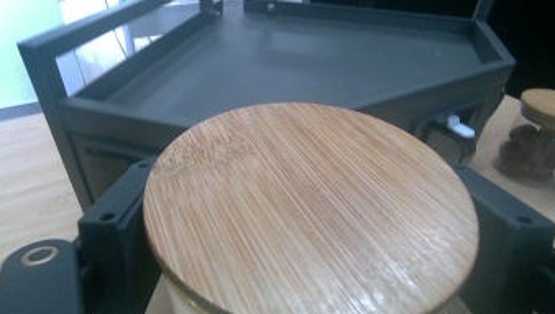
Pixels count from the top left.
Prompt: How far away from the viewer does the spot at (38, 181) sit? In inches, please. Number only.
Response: 12.7

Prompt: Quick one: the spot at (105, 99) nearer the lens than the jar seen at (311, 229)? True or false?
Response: False.

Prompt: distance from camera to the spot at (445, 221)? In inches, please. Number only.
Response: 2.7

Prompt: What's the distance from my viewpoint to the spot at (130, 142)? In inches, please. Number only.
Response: 7.6

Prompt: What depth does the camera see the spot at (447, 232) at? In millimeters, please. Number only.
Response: 65

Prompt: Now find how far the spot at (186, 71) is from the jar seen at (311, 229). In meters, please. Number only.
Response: 0.237

